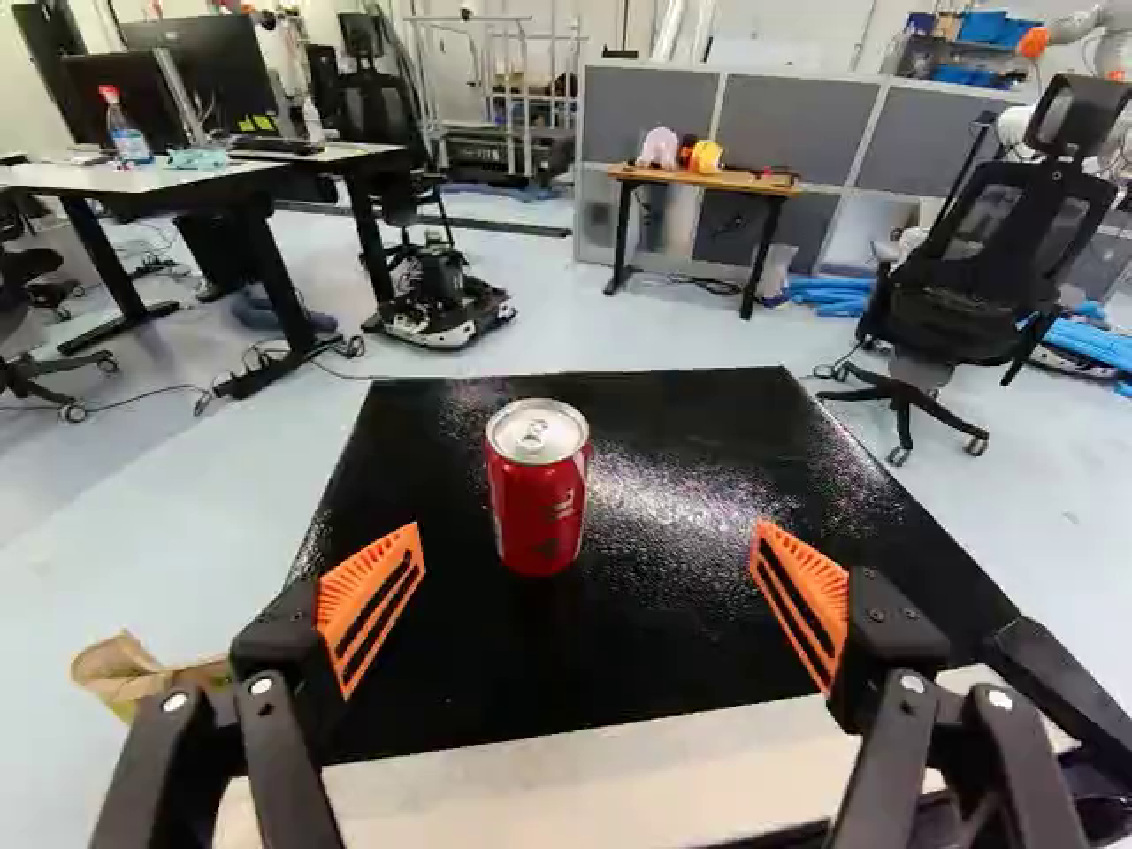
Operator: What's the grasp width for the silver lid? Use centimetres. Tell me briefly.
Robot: The width across the silver lid works out to 5.5 cm.
